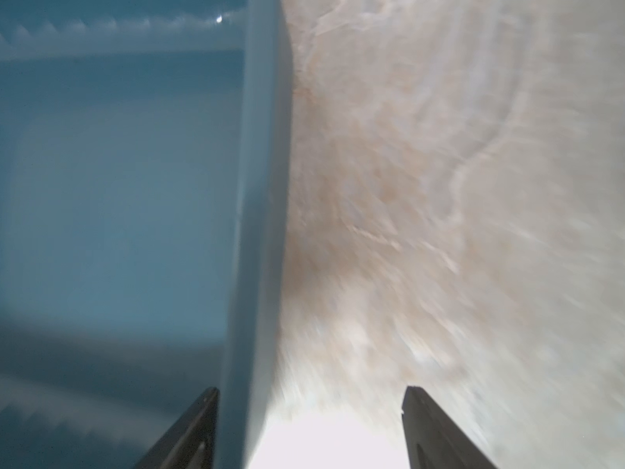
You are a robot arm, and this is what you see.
camera-to-point at (19,223) distance: 17.1 cm.
closer one (the point at (403,291), the point at (247,199)): The point at (247,199).
farther from lens, the point at (379,393) or the point at (59,394): The point at (59,394).
the point at (324,369) depth estimate: 13.2 cm.
the point at (19,223) / the point at (59,394) distance: 10.5 cm.
the point at (280,415) depth from viewpoint: 13.6 cm.
